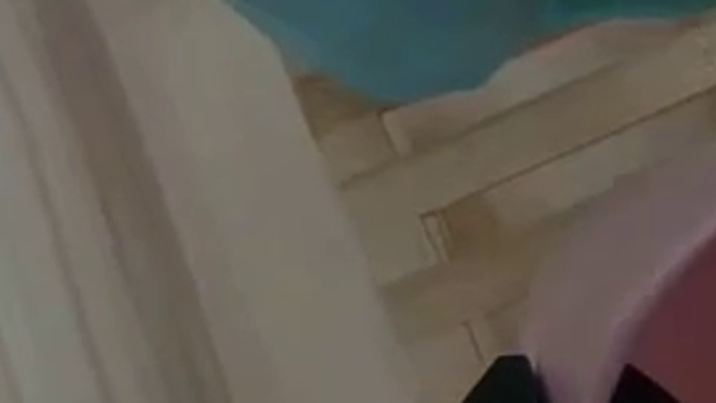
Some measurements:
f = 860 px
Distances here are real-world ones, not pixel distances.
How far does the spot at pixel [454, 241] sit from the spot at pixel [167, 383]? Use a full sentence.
The distance from the spot at pixel [167, 383] to the spot at pixel [454, 241] is 8.6 inches.
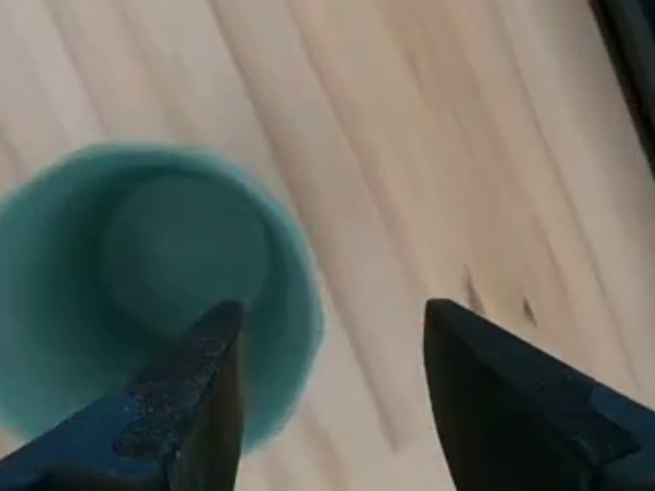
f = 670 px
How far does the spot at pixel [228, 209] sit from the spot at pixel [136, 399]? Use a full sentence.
The distance from the spot at pixel [136, 399] to the spot at pixel [228, 209] is 7.5 inches.
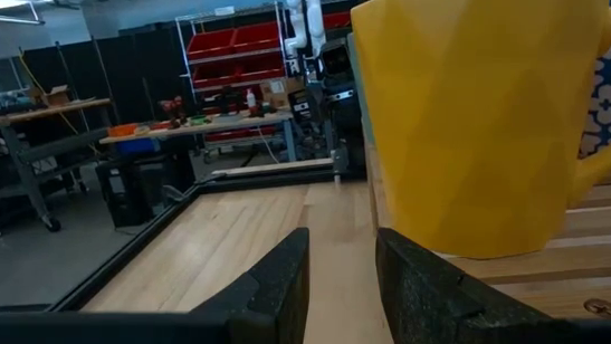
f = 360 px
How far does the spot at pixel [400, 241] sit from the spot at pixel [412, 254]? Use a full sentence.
The distance from the spot at pixel [412, 254] to the spot at pixel [400, 241] is 0.4 inches.
